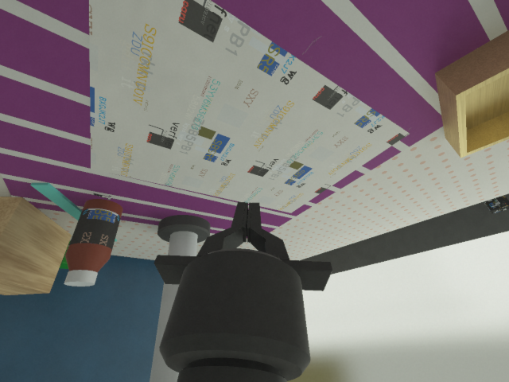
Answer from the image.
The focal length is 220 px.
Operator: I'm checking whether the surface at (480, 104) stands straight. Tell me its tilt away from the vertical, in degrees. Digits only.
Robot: 90
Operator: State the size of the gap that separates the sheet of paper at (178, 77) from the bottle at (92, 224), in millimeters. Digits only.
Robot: 69
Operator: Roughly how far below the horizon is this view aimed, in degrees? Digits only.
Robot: 32
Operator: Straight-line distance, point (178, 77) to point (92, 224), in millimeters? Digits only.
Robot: 230
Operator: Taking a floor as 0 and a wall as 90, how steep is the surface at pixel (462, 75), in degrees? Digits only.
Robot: 90
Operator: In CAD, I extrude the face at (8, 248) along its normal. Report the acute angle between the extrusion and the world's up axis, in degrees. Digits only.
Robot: 90
